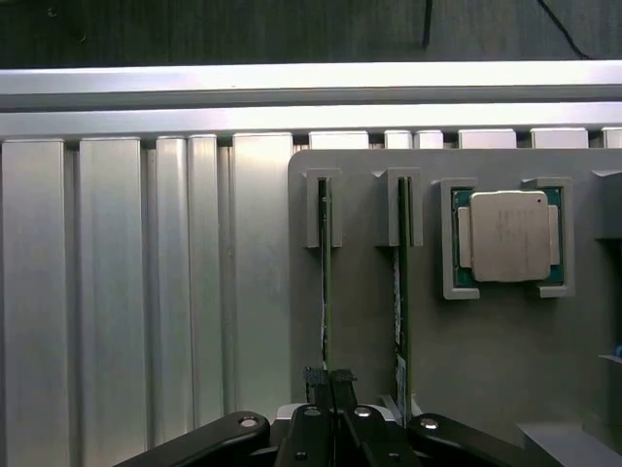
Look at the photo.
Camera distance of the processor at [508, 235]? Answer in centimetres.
About 18 centimetres
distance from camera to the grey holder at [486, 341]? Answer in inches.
About 8 inches
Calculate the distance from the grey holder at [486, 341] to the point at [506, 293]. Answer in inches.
About 1 inch
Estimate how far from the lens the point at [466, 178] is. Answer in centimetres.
About 18 centimetres
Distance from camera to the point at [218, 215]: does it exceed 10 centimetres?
Yes
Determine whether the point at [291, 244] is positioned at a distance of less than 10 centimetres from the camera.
No
